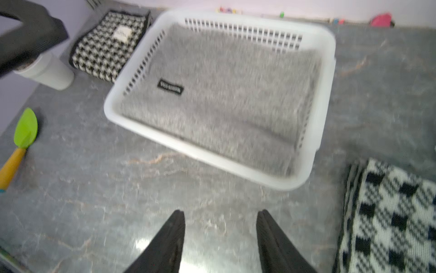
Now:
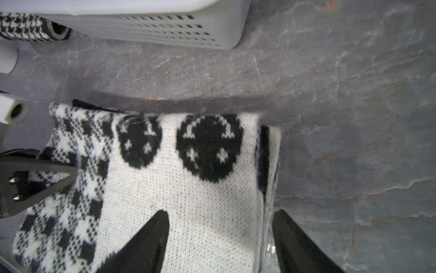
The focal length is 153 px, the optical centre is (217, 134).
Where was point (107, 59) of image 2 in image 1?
hidden
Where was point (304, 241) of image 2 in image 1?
on the gripper
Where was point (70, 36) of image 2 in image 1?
hidden
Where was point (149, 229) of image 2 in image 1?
on the gripper
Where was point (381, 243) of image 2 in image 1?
out of view
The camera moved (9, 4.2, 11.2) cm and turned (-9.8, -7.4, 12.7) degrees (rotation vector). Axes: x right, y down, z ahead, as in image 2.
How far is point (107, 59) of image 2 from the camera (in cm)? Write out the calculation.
In image 1: hidden, so can't triangulate
Depth by eye ≈ 26.4 cm
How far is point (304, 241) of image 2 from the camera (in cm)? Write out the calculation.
In image 1: it moves with the camera, so can't triangulate
Depth by eye ≈ 6.8 cm
